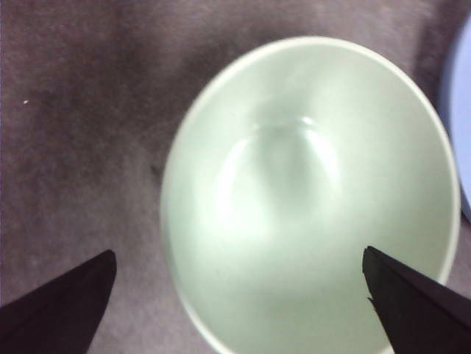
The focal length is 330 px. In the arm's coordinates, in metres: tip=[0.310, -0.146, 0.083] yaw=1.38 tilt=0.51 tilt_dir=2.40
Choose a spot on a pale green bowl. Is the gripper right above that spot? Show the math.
Pale green bowl: at (310, 158)
Spot straight below the gripper: (216, 243)
Offset right in the image ≈ 0.056 m
Offset up in the image ≈ 0.047 m
Image right, in the arm's axes = (cos(yaw), sin(yaw)) = (cos(1.38), sin(1.38)) = (0.190, 0.982)
Image up, in the arm's axes = (-sin(yaw), cos(yaw)) = (-0.982, 0.190)
Move = offset right × image right + offset up × image up = 0.056 × (0.190, 0.982) + 0.047 × (-0.982, 0.190) = (-0.036, 0.064) m
Target = tip + move = (0.310, -0.146) + (-0.036, 0.064) = (0.274, -0.082) m
Distance to move = √((-0.036)² + 0.064²) = 0.073 m
Lined up (within 0.02 m)? 0.073 ≥ 0.02, so no
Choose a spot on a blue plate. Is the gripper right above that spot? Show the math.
Blue plate: at (455, 90)
Spot straight below the gripper: (216, 243)
Offset right in the image ≈ 0.142 m
Offset up in the image ≈ 0.088 m
Image right, in the arm's axes = (cos(yaw), sin(yaw)) = (cos(1.38), sin(1.38)) = (0.190, 0.982)
Image up, in the arm's axes = (-sin(yaw), cos(yaw)) = (-0.982, 0.190)
Move = offset right × image right + offset up × image up = 0.142 × (0.190, 0.982) + 0.088 × (-0.982, 0.190) = (-0.059, 0.156) m
Target = tip + move = (0.310, -0.146) + (-0.059, 0.156) = (0.251, 0.010) m
Distance to move = √((-0.059)² + 0.156²) = 0.167 m
Lined up (within 0.02 m)? 0.167 ≥ 0.02, so no
